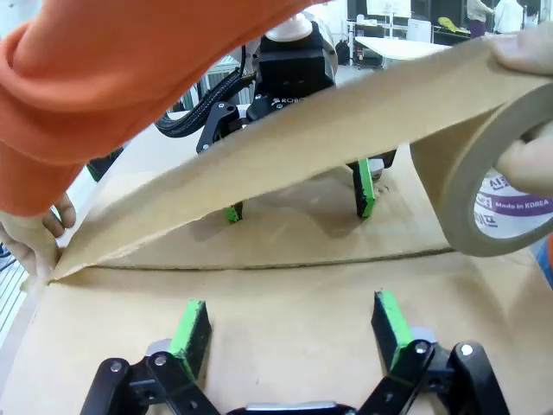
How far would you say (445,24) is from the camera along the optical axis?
437.6 centimetres

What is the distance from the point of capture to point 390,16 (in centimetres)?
362.1

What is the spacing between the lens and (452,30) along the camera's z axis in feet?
14.273

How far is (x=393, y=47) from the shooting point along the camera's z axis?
4.369 feet

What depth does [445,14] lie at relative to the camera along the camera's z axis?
4280 mm

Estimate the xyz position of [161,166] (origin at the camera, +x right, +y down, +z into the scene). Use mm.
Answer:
(-194, -80, 496)

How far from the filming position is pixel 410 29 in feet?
11.857

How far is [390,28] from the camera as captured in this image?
3.677 meters

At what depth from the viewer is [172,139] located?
581 millimetres

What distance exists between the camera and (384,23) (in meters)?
3.666
